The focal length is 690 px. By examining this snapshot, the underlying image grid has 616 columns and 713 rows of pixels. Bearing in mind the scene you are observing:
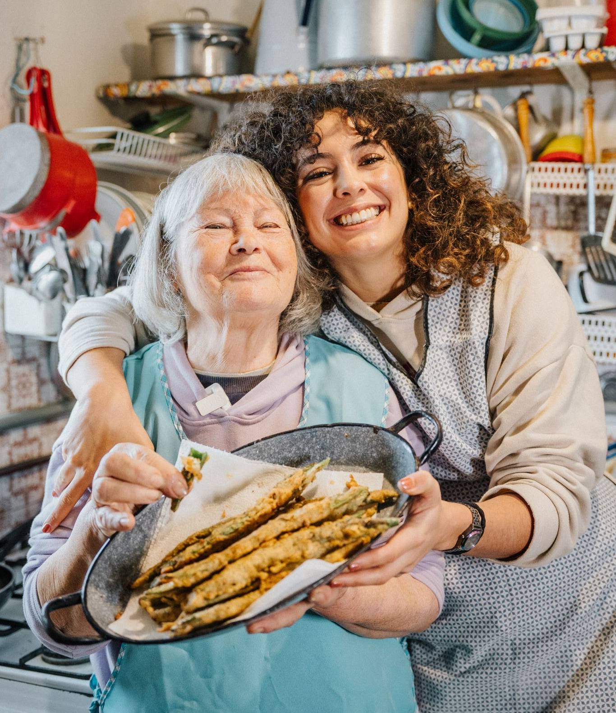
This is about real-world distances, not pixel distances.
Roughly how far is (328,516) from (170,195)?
2.22ft

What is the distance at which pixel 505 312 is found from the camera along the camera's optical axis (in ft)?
3.60

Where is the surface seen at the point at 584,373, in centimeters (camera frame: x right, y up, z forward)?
(44, -3, 110)

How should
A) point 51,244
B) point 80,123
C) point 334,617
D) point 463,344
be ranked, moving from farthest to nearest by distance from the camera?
1. point 80,123
2. point 51,244
3. point 463,344
4. point 334,617

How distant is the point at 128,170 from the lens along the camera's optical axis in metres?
2.19

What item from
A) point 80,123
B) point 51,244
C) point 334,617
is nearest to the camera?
point 334,617

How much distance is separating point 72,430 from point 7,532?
1063 mm

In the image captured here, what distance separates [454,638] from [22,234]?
149 cm

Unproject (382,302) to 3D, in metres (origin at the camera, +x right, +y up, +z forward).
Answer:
(0.13, 0.10, 1.24)

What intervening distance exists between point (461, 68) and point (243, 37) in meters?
0.74

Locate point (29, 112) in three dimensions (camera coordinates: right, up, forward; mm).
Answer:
(-764, 667, 1883)

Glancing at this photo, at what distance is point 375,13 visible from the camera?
187 cm

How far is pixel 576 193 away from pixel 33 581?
1.64m

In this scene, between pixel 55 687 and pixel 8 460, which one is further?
pixel 8 460

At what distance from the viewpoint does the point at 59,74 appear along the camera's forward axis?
82.0 inches

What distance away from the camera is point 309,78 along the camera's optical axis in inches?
77.6

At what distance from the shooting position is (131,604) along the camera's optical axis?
30.2 inches

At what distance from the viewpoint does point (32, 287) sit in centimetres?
179

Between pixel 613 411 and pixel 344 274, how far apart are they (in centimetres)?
115

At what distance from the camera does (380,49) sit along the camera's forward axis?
1.88 metres

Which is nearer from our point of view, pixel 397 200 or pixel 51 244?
pixel 397 200

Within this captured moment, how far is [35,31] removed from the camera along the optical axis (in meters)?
1.97

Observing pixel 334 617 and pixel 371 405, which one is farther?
pixel 371 405
